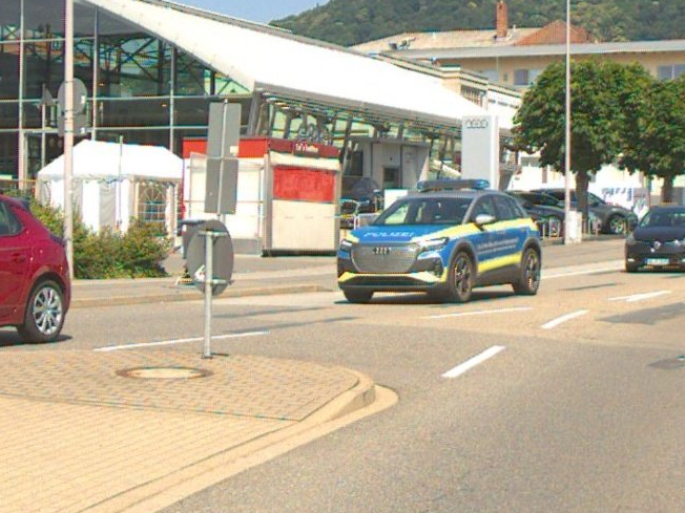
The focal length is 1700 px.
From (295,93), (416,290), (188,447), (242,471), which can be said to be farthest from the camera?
(295,93)

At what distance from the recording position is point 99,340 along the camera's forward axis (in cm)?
1677

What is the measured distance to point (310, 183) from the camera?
143ft

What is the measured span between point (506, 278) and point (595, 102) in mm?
34928

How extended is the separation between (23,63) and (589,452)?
1976 inches

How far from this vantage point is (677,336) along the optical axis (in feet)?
64.8

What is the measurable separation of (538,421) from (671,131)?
6286cm

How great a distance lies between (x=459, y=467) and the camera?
32.5 ft

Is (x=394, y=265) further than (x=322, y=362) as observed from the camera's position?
Yes

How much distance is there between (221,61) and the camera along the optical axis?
179ft

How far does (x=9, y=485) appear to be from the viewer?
28.9ft

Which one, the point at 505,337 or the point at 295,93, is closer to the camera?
the point at 505,337

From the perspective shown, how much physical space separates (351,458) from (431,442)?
0.87 meters

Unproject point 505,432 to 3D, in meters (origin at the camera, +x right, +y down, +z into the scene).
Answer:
(1.06, 1.09, 11.05)

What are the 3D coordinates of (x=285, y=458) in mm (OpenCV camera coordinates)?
(-335, 1127, 9893)

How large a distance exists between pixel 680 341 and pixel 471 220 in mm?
6551

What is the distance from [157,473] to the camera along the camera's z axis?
9.36 meters

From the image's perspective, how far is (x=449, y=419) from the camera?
11616mm

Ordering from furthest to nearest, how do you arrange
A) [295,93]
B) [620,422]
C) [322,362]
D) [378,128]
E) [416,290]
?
[378,128], [295,93], [416,290], [322,362], [620,422]

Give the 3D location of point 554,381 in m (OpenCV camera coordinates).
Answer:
(1.79, 1.01, 14.39)

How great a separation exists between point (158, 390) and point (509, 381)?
347 centimetres

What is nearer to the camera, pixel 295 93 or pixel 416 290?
pixel 416 290

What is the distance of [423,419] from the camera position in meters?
11.6
